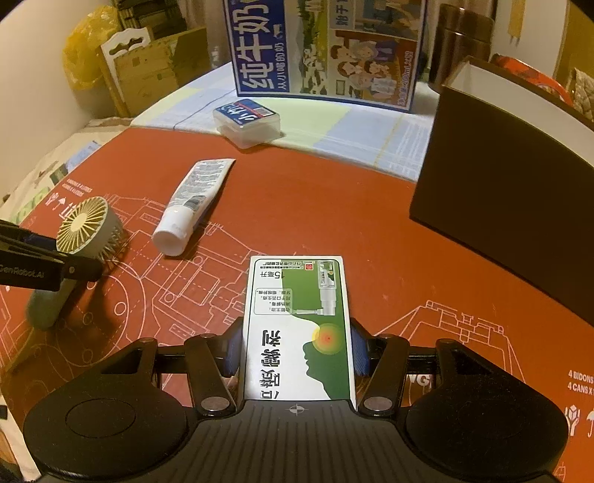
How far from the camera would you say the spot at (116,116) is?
110.6 centimetres

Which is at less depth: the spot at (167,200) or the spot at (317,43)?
The spot at (167,200)

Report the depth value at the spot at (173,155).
30.6 centimetres

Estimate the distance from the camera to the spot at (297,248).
21.0 centimetres

